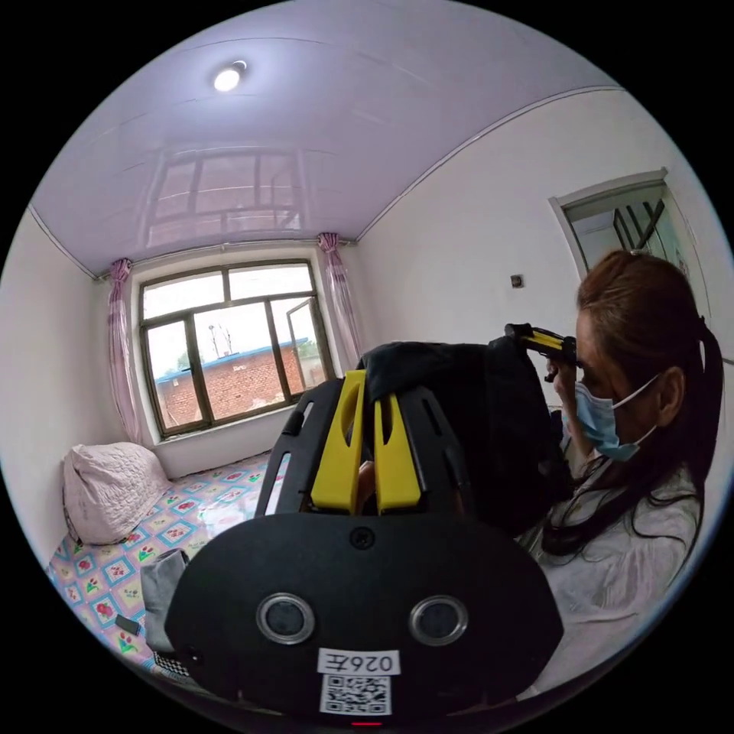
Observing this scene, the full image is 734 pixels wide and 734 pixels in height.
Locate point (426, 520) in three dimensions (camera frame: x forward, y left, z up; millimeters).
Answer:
(50, -15, -40)

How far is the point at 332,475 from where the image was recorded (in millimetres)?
69

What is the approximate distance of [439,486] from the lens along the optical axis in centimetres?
6.5

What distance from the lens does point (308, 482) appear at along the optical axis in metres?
0.066

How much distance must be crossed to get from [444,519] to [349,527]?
2.6 centimetres

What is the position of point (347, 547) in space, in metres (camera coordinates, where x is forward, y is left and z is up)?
(0.044, 0.006, -0.044)

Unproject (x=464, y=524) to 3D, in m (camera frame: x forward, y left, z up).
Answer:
(0.048, -0.026, -0.042)

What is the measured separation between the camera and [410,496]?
63 mm

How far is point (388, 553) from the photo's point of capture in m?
0.043

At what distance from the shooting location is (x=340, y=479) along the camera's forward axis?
6.8 cm

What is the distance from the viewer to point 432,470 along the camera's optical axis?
0.070 metres

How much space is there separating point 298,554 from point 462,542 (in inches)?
1.69

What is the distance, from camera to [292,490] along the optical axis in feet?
0.206

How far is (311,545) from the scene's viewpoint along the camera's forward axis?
44 mm
